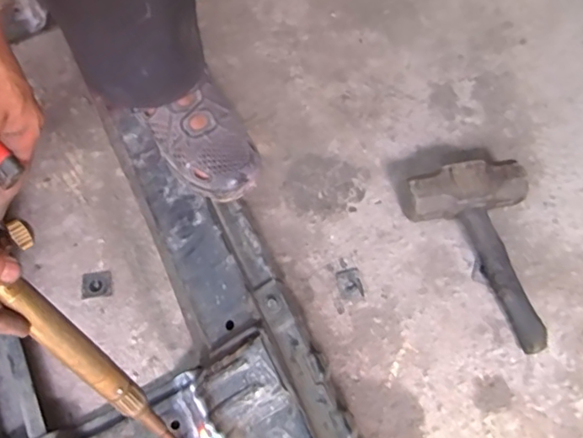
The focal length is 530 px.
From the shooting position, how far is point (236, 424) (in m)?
0.534

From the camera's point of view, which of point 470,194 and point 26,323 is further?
point 470,194

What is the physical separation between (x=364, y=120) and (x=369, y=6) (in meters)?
0.227

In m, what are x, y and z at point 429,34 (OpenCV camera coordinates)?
(0.223, -0.298, 0.853)

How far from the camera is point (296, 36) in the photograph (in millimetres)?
846

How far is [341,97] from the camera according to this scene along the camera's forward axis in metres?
0.805

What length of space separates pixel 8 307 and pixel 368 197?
477 mm

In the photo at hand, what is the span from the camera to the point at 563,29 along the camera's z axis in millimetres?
884

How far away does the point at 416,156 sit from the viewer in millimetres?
762

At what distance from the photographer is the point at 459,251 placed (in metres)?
0.702

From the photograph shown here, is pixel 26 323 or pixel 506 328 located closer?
pixel 26 323

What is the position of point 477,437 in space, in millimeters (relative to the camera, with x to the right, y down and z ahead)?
(213, 251, 605)

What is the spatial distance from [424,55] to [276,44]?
0.772 ft

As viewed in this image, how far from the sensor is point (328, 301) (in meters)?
0.665

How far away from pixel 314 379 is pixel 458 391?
0.653 feet

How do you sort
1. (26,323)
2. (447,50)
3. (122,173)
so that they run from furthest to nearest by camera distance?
(447,50) > (122,173) > (26,323)

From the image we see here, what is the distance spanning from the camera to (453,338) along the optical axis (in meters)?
0.654

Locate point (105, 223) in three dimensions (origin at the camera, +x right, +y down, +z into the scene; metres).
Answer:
(-0.245, 0.006, 0.695)

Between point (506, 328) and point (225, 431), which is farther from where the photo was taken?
point (506, 328)

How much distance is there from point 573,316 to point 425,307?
0.191 meters

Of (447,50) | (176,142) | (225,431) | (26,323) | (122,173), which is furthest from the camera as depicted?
(447,50)

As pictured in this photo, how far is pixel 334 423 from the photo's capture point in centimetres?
51.8

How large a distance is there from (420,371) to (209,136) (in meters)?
0.379
